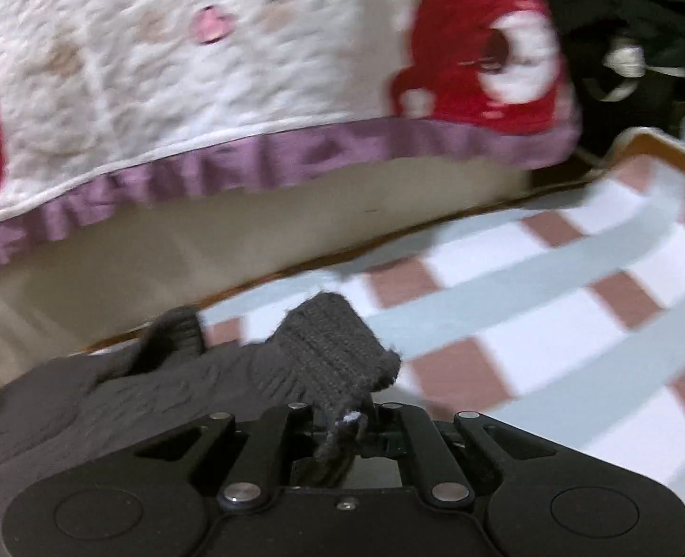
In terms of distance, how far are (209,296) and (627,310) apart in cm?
45.8

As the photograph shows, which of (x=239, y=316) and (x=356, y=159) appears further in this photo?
(x=239, y=316)

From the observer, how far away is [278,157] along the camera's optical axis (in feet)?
0.913

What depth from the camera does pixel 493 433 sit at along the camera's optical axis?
0.078 m

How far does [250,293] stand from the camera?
38.9 centimetres

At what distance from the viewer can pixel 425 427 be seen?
8.1cm

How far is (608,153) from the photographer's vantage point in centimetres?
37.9

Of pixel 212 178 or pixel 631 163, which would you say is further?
pixel 631 163

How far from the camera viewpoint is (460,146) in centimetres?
33.1

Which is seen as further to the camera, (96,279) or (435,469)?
(96,279)

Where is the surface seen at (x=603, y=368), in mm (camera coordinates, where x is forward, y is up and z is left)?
(224, -68, -214)

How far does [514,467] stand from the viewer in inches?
2.27

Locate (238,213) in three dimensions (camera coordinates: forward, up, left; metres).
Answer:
(0.353, 0.069, 0.108)

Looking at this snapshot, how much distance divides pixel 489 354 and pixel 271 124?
0.256 metres

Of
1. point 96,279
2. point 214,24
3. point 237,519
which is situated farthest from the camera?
point 96,279

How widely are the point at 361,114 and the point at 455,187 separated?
0.531 feet

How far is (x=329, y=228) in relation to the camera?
1.275ft

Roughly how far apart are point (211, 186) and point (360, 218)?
0.548 feet

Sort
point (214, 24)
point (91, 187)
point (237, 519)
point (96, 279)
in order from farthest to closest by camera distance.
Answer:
point (96, 279) > point (91, 187) > point (214, 24) > point (237, 519)

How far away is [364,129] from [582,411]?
0.286m

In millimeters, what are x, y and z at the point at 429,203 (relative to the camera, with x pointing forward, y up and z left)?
(396, 88, -100)

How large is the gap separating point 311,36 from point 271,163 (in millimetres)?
115

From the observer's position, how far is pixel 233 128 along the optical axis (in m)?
0.267
